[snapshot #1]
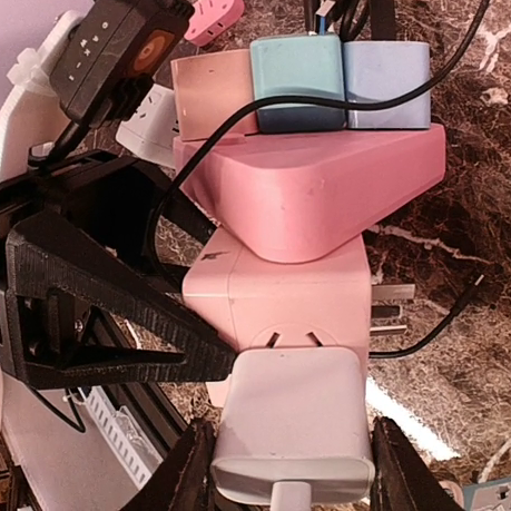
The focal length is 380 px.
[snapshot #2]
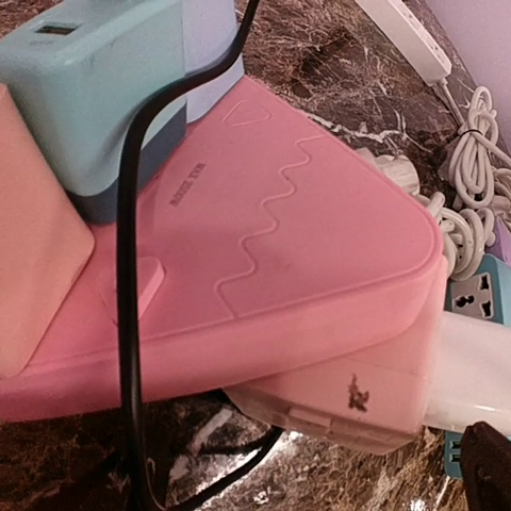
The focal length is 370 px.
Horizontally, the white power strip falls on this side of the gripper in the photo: right
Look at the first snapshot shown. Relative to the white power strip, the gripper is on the right.
